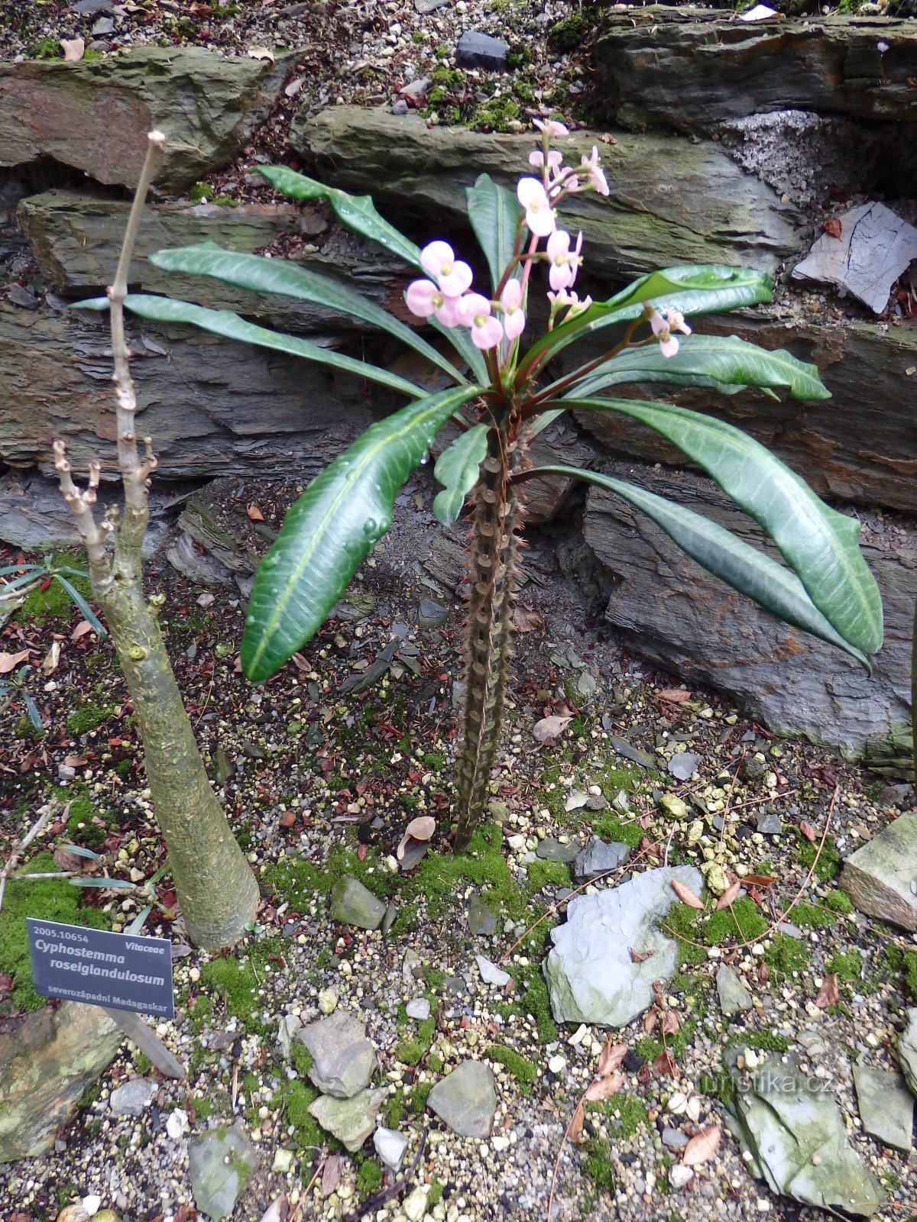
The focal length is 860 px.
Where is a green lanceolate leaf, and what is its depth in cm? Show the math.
Location: (254, 335)
Endpoints: (77, 303), (422, 391)
Apparent span = √((422 - 77)² + (391 - 303)²) = 356 px
True span ≈ 22.2 cm
Depth = focal length × true span / apparent span = 860 × 22.2 / 356 = 53.6 cm
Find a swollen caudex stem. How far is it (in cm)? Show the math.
Location: (146, 657)
Endpoints: (152, 132), (207, 945)
Apparent span = √((207 - 152)² + (945 - 132)²) = 815 px
True span ≈ 57.0 cm
Depth = focal length × true span / apparent span = 860 × 57.0 / 815 = 60.1 cm
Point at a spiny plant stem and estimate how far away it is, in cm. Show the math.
Location: (488, 626)
Endpoints: (466, 846), (507, 428)
Apparent span = √((507 - 466)² + (846 - 428)²) = 420 px
True span ≈ 29.6 cm
Depth = focal length × true span / apparent span = 860 × 29.6 / 420 = 60.6 cm
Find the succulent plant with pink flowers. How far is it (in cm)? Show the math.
Location: (516, 413)
Endpoints: (125, 303), (853, 523)
Apparent span = √((853 - 125)² + (523 - 303)²) = 761 px
True span ≈ 46.2 cm
Depth = focal length × true span / apparent span = 860 × 46.2 / 761 = 52.2 cm
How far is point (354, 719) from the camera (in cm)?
85.4
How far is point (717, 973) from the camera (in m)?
0.70
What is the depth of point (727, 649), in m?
0.85
